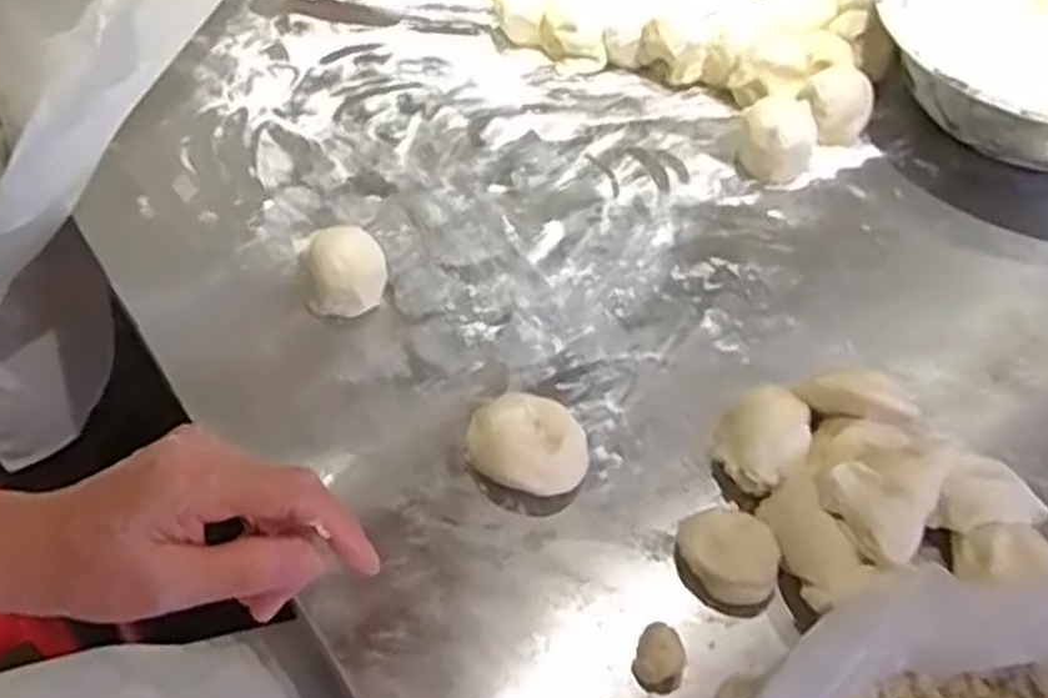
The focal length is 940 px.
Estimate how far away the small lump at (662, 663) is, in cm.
48.2
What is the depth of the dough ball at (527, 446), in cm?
55.3
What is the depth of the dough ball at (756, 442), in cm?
55.0
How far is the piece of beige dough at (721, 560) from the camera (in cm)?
51.3
